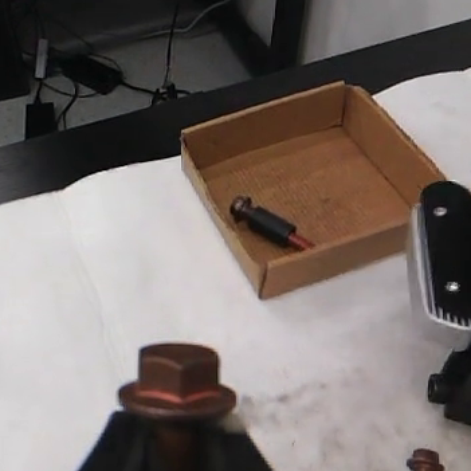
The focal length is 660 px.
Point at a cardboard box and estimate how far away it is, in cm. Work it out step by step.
Location: (361, 124)
Edge pixels: (212, 219), (420, 147)
Span in pixels = √((420 - 212)² + (219 - 147)²) = 220 px
Real span ≈ 17.1 cm
Depth = focal length · real span / span in pixels = 660 · 17.1 / 220 = 51.3 cm
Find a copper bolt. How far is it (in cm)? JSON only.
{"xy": [176, 384], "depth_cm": 10.8}
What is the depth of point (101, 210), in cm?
53.8
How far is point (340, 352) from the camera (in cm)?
45.0
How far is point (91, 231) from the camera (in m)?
0.525
